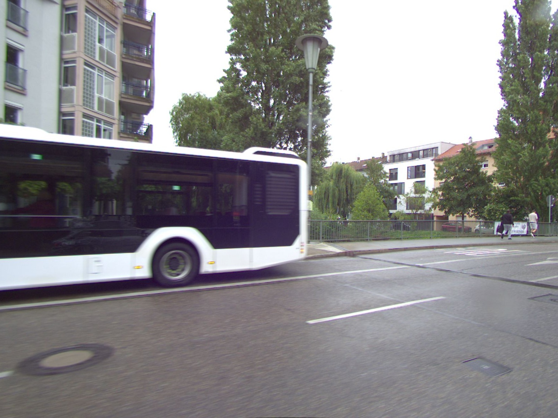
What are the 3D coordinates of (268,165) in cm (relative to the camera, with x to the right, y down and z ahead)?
(-26, -101, 843)

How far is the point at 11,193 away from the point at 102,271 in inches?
78.1

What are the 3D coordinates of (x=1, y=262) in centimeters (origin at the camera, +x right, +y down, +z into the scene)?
(-467, 88, 595)

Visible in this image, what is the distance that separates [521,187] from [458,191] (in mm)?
6533

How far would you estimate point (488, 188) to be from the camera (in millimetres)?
43406

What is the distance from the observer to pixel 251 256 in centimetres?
809

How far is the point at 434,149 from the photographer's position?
61.0 m

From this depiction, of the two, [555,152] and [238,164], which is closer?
[238,164]

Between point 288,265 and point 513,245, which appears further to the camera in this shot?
point 513,245

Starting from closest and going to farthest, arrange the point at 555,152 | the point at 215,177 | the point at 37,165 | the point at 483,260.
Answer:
the point at 37,165, the point at 215,177, the point at 483,260, the point at 555,152

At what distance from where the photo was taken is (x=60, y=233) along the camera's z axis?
633cm

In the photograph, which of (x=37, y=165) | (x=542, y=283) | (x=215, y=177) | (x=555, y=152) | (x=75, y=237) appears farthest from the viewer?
(x=555, y=152)

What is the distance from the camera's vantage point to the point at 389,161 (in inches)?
2717

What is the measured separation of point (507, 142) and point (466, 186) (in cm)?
657

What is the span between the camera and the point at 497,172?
37.1m

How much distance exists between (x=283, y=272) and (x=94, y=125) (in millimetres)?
18003

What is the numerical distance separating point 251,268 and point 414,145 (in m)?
64.3

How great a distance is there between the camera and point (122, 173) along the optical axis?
874 centimetres

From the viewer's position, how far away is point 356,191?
57.0 m

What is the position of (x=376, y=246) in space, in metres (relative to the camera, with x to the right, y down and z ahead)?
(3.96, 1.44, 13.76)

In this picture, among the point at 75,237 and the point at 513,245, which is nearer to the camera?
the point at 75,237

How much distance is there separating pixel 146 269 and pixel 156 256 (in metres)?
0.30

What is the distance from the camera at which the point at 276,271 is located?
346 inches
